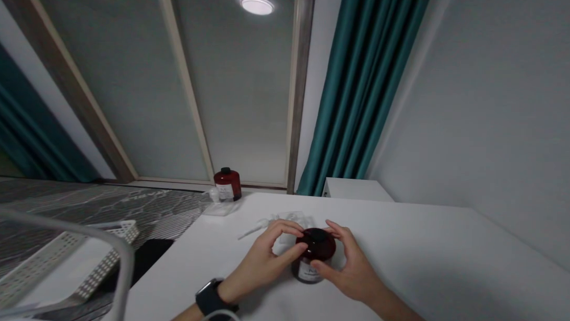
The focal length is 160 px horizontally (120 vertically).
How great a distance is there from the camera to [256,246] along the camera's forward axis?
270 mm

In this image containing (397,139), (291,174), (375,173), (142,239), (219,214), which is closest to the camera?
(219,214)

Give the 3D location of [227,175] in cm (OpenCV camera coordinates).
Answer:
(-17.6, 6.3, 53.4)

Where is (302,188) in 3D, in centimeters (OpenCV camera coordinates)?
(16.5, 34.1, 151.1)

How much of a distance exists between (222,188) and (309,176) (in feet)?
3.07

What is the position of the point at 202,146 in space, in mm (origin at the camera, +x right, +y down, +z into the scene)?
(-771, -174, 1644)

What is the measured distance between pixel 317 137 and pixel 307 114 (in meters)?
0.22

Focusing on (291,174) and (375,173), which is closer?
(375,173)

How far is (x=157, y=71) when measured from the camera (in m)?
1.29

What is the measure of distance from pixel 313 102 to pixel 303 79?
199 millimetres

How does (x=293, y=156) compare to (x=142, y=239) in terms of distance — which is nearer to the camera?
(x=142, y=239)

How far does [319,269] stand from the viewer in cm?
24.6

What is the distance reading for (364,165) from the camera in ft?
4.03

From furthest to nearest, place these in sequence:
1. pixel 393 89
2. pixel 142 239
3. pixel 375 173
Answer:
pixel 375 173, pixel 393 89, pixel 142 239

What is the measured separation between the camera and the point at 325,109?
102.6cm

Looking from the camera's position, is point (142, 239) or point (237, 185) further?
point (142, 239)

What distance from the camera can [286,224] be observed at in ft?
0.96

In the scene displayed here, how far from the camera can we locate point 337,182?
3.969ft

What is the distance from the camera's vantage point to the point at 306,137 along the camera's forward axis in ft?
4.05

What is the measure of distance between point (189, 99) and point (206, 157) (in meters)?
0.71

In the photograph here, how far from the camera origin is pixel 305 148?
1290mm

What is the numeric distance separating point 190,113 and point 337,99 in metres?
1.16

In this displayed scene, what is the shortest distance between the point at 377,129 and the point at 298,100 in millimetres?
607
